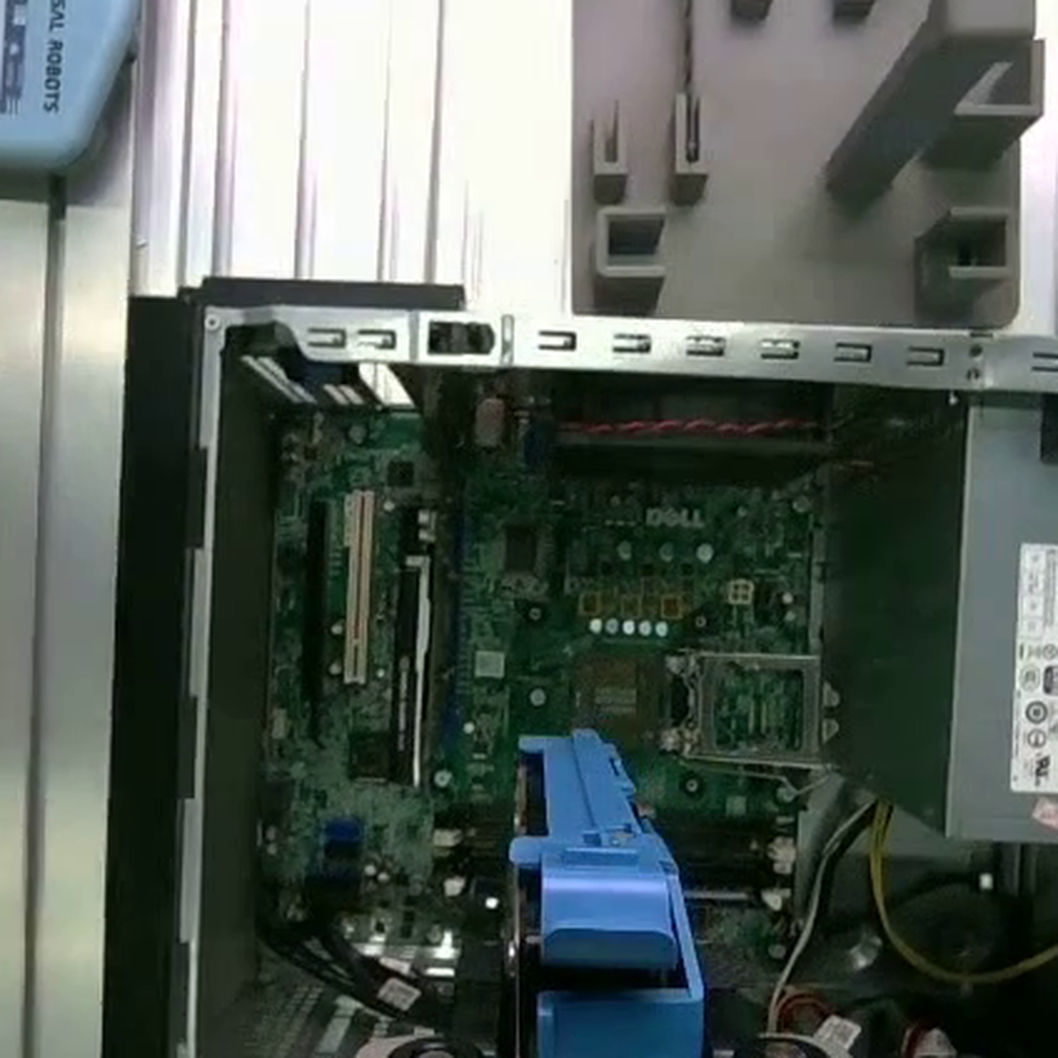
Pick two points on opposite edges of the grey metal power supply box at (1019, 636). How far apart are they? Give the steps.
Physical span: about 13.8 cm
Opposite edges: (1011, 842), (1029, 401)
Apparent span = sqrt((1029 - 1011)^2 + (842 - 401)^2) = 441 px
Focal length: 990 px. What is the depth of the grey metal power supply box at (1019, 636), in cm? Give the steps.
Depth = focal length * physical span / apparent span = 990 * 13.8 / 441 = 31.0 cm
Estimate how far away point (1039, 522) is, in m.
0.308
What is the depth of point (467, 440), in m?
0.448
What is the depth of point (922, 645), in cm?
33.6
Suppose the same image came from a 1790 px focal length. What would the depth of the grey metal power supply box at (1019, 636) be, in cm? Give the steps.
Depth = focal length * physical span / apparent span = 1790 * 13.8 / 441 = 56.0 cm
